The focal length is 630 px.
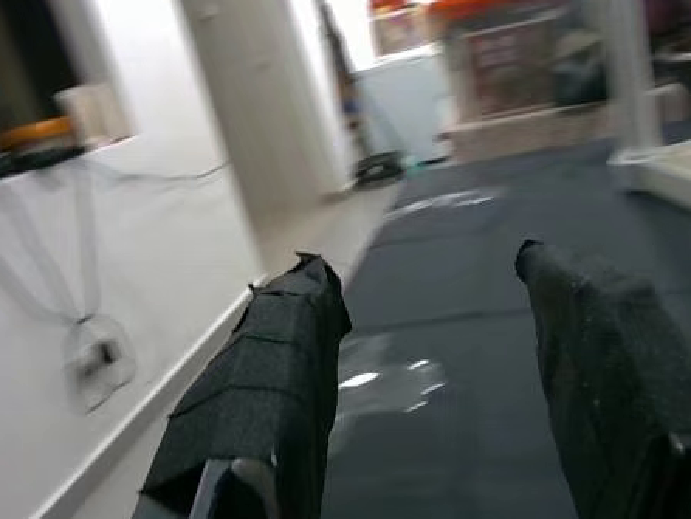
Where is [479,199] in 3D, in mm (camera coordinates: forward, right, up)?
(811, 174, 79)

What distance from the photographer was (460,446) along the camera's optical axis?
0.364 m

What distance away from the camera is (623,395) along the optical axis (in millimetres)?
66

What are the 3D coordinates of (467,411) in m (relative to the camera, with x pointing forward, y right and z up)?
(0.394, 0.075, -0.093)

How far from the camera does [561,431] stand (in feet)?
0.275

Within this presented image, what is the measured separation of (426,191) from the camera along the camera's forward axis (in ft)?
2.968

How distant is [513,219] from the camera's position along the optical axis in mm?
707

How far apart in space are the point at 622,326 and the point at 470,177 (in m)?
0.878

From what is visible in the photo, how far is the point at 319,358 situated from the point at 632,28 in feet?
2.322

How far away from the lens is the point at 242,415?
0.216 ft

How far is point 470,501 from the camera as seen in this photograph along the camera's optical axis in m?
0.323

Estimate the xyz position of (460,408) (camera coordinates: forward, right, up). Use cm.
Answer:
(39.9, 7.2, -9.3)

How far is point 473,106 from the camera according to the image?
1.377 m

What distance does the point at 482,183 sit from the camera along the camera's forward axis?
0.871 metres

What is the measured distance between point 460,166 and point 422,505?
741 mm

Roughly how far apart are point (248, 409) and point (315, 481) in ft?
0.061
